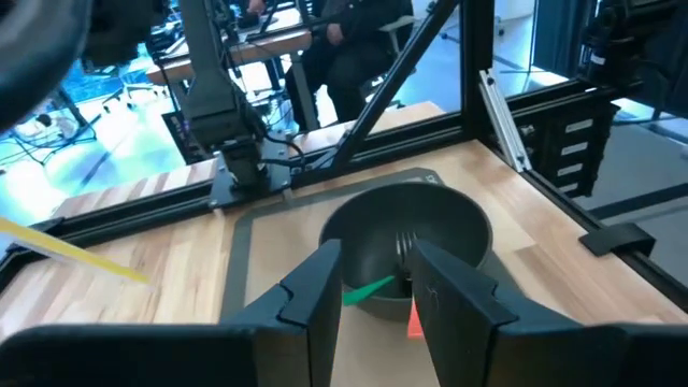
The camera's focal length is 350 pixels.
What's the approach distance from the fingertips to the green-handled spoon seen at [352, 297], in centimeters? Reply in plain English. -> In the gripper's forward direction, the gap from the tips to the green-handled spoon seen at [352, 297] measures 12.2 centimeters.
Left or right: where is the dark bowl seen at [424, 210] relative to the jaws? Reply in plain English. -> Measured against the claw, the dark bowl seen at [424, 210] lies right.
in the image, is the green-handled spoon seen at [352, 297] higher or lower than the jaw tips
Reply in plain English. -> The green-handled spoon seen at [352, 297] is lower in the image.
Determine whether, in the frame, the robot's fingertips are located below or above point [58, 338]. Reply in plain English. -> The robot's fingertips appear above point [58, 338] in the frame.
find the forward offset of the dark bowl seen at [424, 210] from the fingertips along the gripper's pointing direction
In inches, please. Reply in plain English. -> The along-axis distance from the fingertips to the dark bowl seen at [424, 210] works out to 9.5 inches.
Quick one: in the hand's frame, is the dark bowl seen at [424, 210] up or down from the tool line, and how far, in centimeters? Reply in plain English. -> In the end effector's frame, the vertical correction needed to align with the dark bowl seen at [424, 210] is 8.2 centimeters down.
